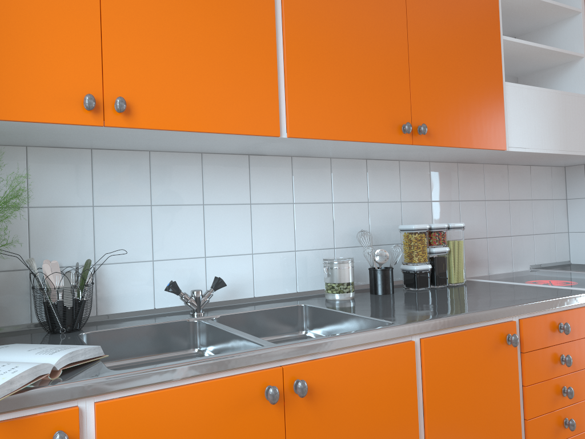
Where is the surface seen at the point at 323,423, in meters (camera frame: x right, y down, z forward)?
(0.11, 0.50, 1.21)

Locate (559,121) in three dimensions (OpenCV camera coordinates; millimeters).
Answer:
(1271, -416, 2280)

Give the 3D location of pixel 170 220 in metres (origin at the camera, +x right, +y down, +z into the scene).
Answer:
(-0.37, 0.02, 1.74)

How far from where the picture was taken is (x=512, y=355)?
156cm

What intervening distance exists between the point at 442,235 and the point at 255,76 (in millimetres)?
1060

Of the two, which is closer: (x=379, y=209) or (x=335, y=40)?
(x=335, y=40)

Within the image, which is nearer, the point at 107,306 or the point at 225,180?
the point at 107,306

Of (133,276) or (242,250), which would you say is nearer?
(133,276)

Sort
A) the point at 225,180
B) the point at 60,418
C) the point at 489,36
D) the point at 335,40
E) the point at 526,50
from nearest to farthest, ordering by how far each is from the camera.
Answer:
the point at 60,418 < the point at 335,40 < the point at 225,180 < the point at 489,36 < the point at 526,50

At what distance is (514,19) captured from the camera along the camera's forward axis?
8.07 ft

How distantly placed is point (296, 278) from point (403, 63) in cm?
89

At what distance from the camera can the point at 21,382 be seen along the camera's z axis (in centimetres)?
90

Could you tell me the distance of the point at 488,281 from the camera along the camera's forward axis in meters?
2.22

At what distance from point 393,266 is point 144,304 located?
1097 mm

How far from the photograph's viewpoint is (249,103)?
150cm

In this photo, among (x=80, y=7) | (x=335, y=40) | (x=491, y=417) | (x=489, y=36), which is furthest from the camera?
(x=489, y=36)

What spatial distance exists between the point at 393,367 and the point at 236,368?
1.49ft

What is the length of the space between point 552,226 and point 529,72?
33.4 inches

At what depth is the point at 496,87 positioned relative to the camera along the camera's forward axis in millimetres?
2056

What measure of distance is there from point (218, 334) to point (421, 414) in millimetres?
602

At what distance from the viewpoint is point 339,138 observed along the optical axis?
1657 mm

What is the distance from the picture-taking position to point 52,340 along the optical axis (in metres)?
1.33

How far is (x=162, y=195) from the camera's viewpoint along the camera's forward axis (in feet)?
5.66
